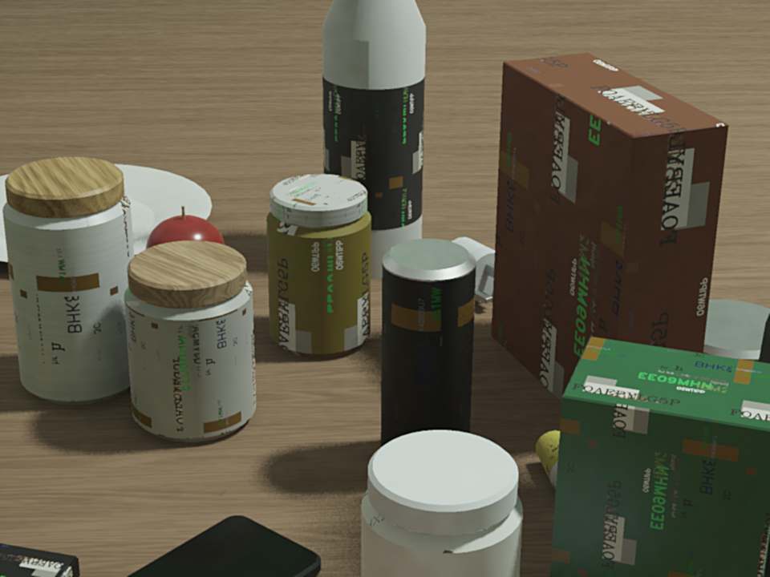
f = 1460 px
- which one closer to camera, point (283,75) or point (33,273)? Reply in plain English.
- That would be point (33,273).
- which one closer to camera, point (541,136) or point (32,568)? Reply in plain English.
- That would be point (32,568).
- which one closer to camera, point (725,556) or the jar at pixel (318,265)? Reply in plain English.
- That would be point (725,556).
- which one closer to camera, point (636,75) or point (322,268)? Reply in plain English.
- That would be point (322,268).
- What's the depth to the box at pixel (601,214)? Reply in plain English.
- Roughly 85.6 cm from the viewpoint.
- Judging from the image, how far is the jar at pixel (318,265) from the box at pixel (601,214)? Reply in plain English.
- It's about 20.2 cm.
